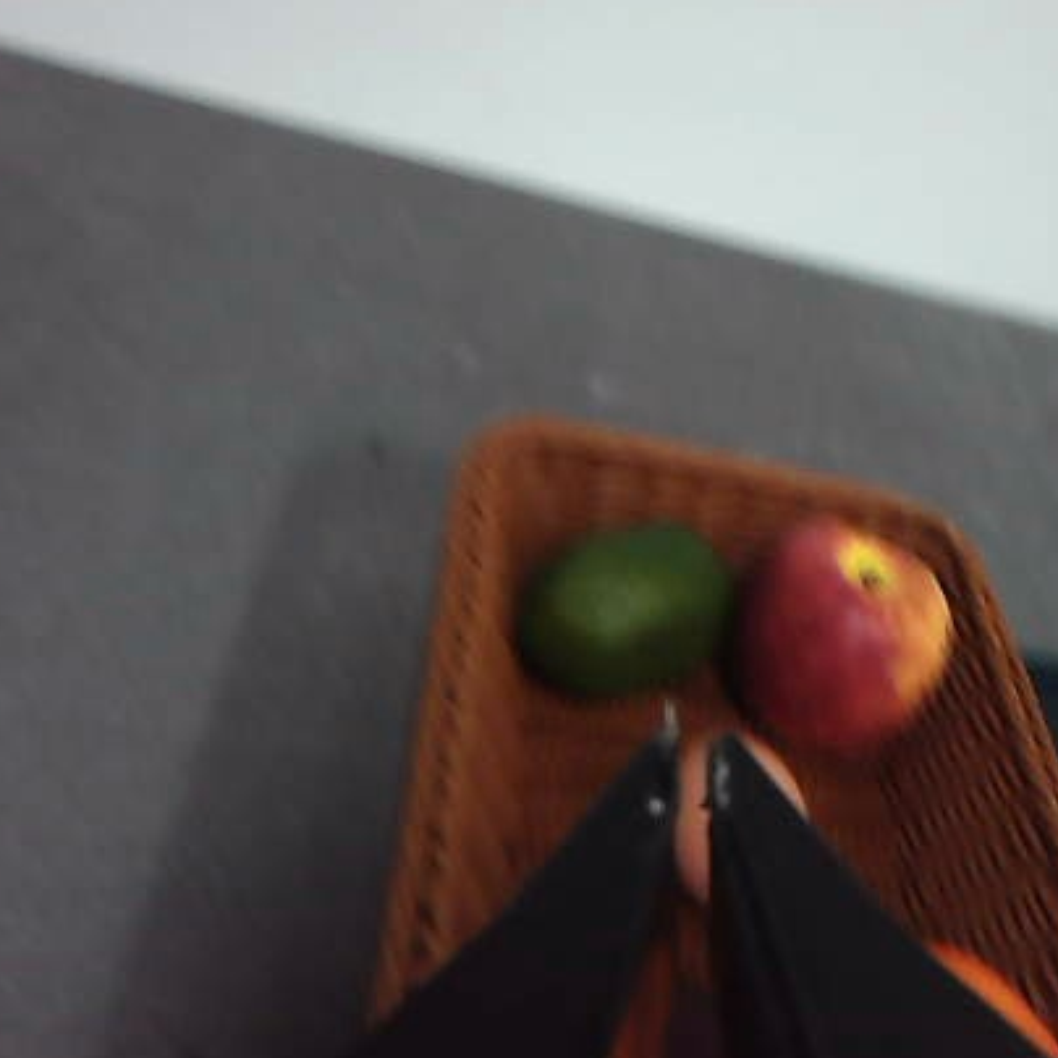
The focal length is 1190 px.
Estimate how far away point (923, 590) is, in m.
0.396
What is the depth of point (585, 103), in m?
0.696
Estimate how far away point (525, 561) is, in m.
0.421
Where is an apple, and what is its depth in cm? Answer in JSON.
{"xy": [847, 635], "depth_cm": 37.6}
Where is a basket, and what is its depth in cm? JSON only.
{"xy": [488, 724], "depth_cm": 33.8}
